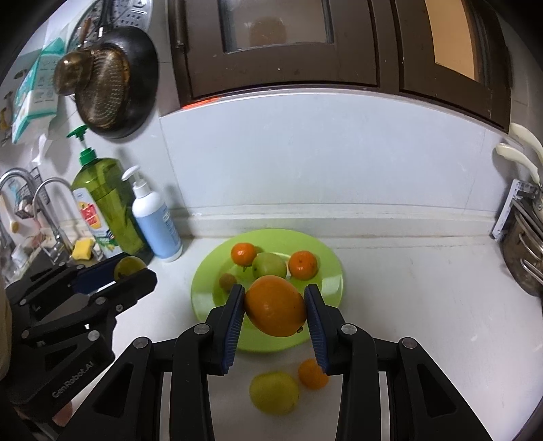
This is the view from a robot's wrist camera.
the green apple at (269, 266) camera range: 0.276 meters.
the yellow-green fruit at (274, 392) camera range: 0.151 meters.
the point at (428, 136) camera range: 0.245 meters.
the small orange at (313, 372) camera range: 0.178 meters.
the plate at (203, 288) camera range: 0.294 meters.
the point at (238, 63) camera range: 0.271 meters.
more remote of the point at (198, 258) and the point at (375, 172): The point at (198, 258).
the point at (245, 308) or the point at (317, 248) farther away: The point at (317, 248).
